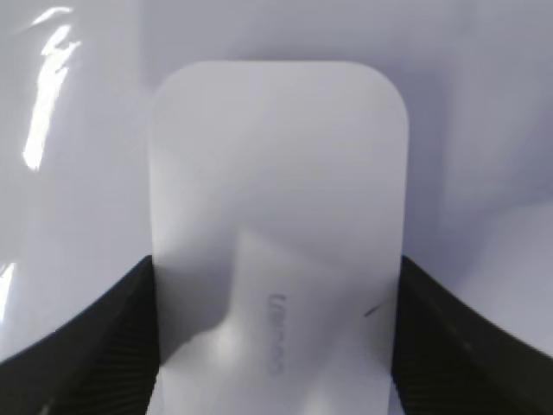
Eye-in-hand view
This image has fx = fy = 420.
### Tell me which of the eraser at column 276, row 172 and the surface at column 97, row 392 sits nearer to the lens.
the surface at column 97, row 392

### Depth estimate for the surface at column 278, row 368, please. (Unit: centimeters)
~11.3 centimeters

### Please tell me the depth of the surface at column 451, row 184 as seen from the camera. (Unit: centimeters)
~12.7 centimeters

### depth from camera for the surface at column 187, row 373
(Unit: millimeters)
~114 millimeters

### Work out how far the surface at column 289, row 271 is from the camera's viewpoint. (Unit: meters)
~0.107 meters

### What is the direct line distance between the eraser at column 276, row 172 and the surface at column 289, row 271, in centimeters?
~2.5 centimeters

